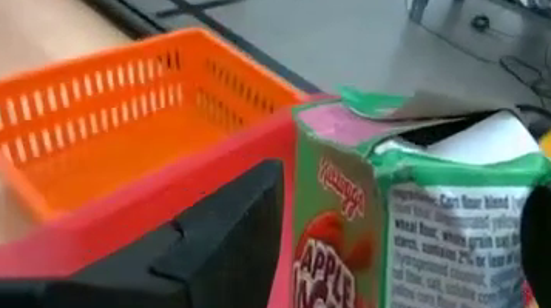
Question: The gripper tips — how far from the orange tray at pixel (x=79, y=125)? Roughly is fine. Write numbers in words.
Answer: Twenty-five centimetres

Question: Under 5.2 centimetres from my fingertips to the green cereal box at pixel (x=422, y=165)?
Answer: Yes

